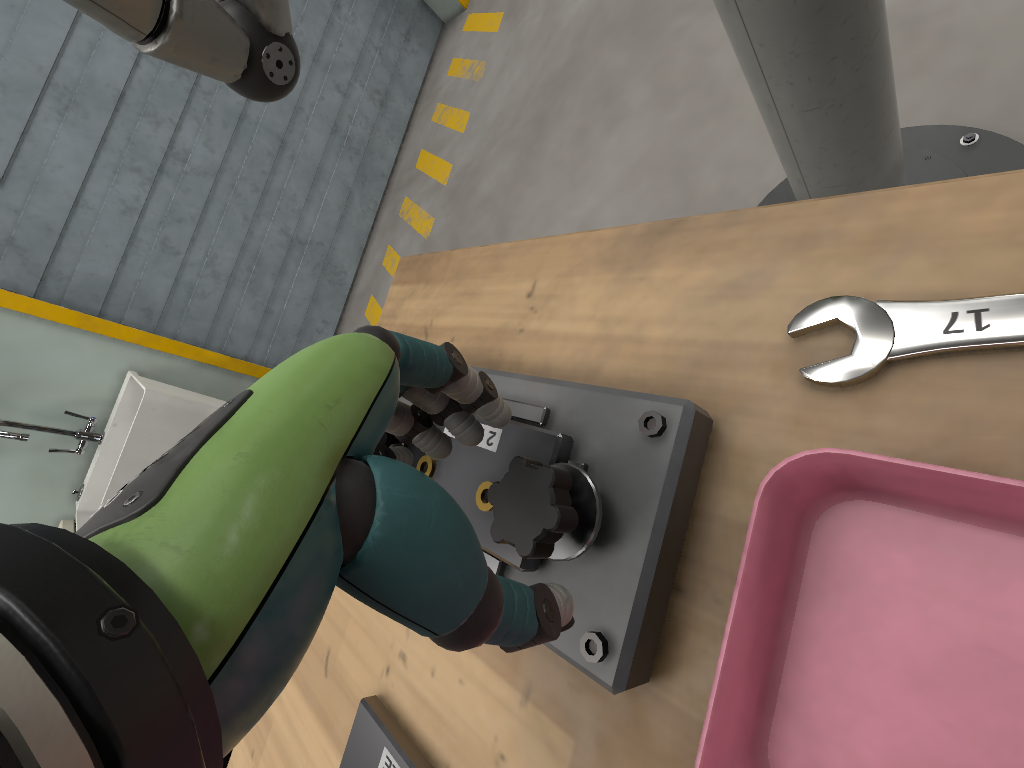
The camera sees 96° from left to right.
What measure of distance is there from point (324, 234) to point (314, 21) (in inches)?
42.29

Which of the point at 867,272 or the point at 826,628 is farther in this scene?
the point at 867,272

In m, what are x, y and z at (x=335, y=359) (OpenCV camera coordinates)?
(-0.044, -0.006, 0.114)

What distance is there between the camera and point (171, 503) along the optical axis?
0.073 m

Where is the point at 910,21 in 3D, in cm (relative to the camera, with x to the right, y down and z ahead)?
(91.5, -83.3, 105.6)

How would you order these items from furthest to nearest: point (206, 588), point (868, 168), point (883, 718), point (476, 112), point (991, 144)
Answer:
point (476, 112)
point (991, 144)
point (868, 168)
point (883, 718)
point (206, 588)

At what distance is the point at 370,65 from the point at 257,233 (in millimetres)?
1204

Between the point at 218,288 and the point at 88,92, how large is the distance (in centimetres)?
86.1

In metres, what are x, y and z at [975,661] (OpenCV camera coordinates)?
(0.146, 0.087, 0.144)

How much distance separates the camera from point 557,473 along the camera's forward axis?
0.188m

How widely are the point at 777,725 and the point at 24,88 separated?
2.804 meters

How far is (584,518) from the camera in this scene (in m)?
0.200

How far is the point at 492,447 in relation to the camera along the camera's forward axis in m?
0.257

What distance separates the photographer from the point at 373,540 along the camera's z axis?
9.2 cm

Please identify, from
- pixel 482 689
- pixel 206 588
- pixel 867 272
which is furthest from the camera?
pixel 482 689

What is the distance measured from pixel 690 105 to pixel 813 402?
1.553 meters

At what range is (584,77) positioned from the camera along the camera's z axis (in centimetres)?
181.2

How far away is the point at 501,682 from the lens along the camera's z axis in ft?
0.860

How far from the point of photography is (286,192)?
241.6 centimetres

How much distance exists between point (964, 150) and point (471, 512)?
1.204 m

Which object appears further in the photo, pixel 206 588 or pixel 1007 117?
pixel 1007 117

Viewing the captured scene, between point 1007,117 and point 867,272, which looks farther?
point 1007,117

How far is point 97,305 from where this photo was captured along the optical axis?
1965 mm
